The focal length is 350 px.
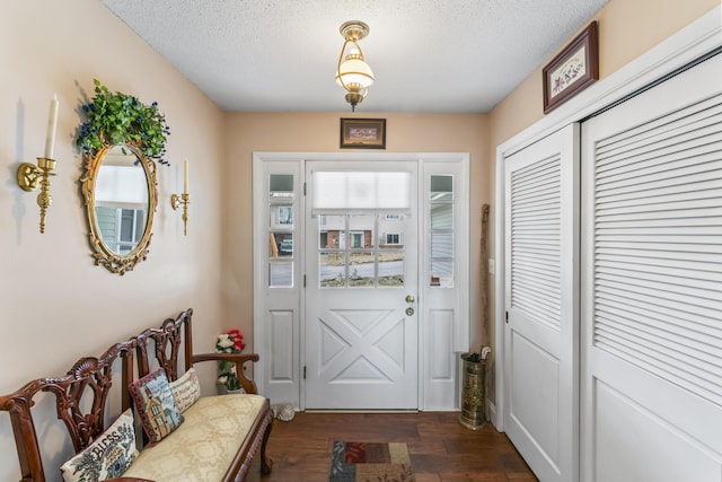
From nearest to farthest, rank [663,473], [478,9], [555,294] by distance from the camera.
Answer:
[663,473] < [478,9] < [555,294]

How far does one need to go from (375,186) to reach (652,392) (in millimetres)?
2136

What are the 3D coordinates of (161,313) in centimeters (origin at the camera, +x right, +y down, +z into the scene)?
(-114, 41, 202)

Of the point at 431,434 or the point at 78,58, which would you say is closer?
the point at 78,58

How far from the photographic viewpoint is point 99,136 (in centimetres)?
147

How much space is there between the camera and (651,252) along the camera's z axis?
137cm

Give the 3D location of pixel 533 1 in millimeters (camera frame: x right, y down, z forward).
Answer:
(751, -1044, 1533)

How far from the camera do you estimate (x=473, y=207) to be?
2.90m

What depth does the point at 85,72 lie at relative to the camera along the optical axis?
1.46 metres

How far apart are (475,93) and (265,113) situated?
1649 mm

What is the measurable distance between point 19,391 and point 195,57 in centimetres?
179

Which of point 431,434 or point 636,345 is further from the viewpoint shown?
point 431,434

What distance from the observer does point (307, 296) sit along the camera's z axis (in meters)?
2.95

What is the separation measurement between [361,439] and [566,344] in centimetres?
156

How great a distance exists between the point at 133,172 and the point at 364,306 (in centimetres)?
191

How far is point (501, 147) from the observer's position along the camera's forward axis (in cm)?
261

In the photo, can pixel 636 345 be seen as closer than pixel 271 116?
Yes

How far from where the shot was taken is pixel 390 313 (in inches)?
117

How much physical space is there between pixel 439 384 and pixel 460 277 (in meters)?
0.92

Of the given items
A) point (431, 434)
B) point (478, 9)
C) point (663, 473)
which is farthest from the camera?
point (431, 434)

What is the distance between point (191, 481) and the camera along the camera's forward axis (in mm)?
1398

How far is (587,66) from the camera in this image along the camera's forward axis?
5.31ft

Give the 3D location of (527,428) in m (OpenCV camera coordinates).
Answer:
(1.08, 1.22, 2.28)
